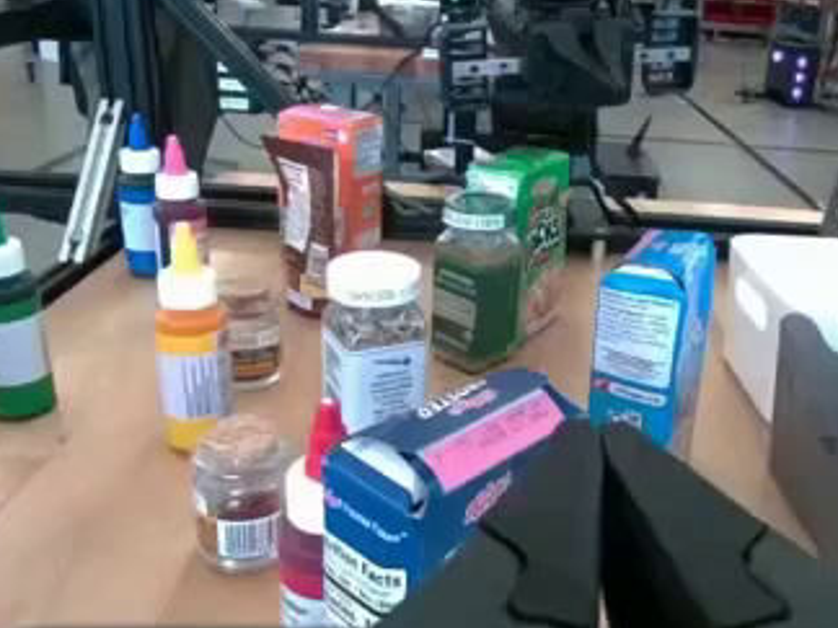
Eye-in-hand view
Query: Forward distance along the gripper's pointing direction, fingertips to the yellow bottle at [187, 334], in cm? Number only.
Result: 28.0
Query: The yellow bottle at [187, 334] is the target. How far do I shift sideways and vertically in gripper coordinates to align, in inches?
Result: 6.9 to the left, 3.7 down
